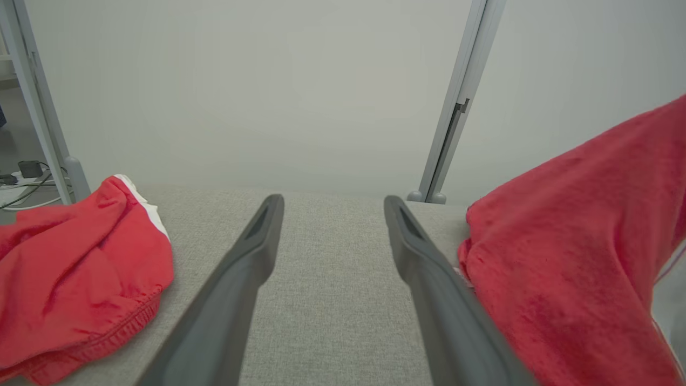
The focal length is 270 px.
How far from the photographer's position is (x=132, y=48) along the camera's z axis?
0.563 m

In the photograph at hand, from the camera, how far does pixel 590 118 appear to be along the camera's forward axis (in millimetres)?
643

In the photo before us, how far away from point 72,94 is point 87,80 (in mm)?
61

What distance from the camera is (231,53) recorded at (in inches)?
22.57

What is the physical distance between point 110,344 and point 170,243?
4.70 inches

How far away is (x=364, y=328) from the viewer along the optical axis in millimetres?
225

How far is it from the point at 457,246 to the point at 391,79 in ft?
1.397

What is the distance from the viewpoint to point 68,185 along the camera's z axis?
82.3cm

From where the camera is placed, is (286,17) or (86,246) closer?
(86,246)

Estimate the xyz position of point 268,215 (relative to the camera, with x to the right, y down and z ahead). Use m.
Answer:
(-0.025, 0.008, 0.091)

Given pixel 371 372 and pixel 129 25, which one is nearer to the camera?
pixel 371 372

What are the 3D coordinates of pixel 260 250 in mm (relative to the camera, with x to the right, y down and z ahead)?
(-24, 17, 79)

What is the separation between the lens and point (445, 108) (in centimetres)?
63.8

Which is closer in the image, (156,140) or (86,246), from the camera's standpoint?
(86,246)

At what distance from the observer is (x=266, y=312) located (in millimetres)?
229

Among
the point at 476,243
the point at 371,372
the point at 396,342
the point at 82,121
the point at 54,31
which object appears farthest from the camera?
the point at 82,121

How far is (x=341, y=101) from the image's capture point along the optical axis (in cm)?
62.7

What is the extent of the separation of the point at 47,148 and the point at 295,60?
776 mm

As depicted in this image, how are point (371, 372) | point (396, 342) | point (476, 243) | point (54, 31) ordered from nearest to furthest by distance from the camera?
point (371, 372), point (396, 342), point (476, 243), point (54, 31)

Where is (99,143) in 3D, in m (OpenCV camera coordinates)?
(-0.643, -0.131, 0.673)

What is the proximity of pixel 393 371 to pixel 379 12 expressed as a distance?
24.13 inches

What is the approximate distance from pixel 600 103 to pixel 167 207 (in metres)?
0.946

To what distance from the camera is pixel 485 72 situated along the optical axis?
1.952 feet
